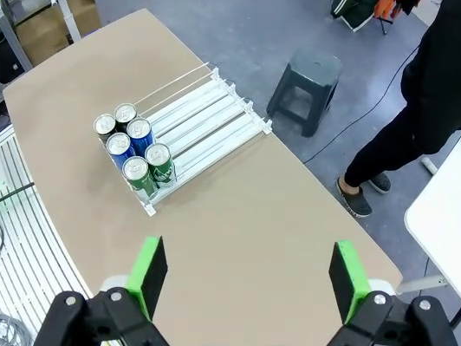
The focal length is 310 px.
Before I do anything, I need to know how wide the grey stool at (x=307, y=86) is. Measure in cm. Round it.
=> 29
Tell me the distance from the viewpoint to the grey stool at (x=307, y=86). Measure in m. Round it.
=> 1.57
